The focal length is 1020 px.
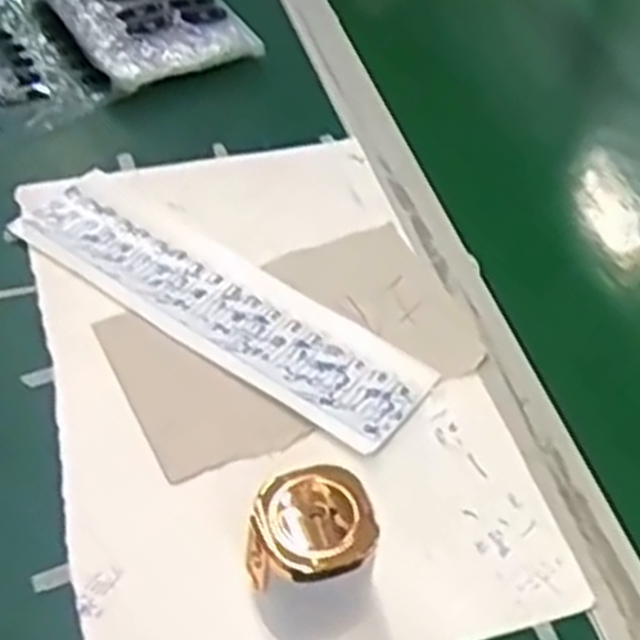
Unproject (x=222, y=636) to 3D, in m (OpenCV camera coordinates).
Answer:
(-0.048, 0.156, 0.506)

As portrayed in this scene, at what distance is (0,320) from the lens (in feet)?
2.101

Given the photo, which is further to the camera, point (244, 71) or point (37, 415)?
point (244, 71)

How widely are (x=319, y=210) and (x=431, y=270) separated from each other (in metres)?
0.093

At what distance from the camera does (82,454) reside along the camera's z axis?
0.579 metres

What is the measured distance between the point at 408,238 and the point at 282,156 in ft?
0.409

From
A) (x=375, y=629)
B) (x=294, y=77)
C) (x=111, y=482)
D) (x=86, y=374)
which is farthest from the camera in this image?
(x=294, y=77)

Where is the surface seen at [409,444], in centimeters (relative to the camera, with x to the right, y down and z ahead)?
(5.2, 7.2, 58.9)

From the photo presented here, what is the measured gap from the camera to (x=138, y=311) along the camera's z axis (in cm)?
65.3

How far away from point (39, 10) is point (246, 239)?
33.7 centimetres

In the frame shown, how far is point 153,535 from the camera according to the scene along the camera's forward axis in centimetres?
54.2

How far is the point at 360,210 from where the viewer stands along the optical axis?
72.0 cm

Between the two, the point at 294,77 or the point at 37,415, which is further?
the point at 294,77

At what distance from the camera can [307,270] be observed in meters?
0.684

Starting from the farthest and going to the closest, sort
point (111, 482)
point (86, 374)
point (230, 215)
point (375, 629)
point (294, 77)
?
point (294, 77) → point (230, 215) → point (86, 374) → point (111, 482) → point (375, 629)

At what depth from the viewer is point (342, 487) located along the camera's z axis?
485 millimetres

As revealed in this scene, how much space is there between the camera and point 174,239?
2.259ft

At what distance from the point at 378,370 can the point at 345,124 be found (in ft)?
0.817

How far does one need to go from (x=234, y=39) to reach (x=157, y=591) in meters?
0.468

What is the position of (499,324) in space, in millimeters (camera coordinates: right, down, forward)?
(118, 3, 665)

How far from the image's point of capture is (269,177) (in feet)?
2.439

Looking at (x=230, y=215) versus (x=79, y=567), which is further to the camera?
(x=230, y=215)

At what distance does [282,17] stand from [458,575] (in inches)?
21.24
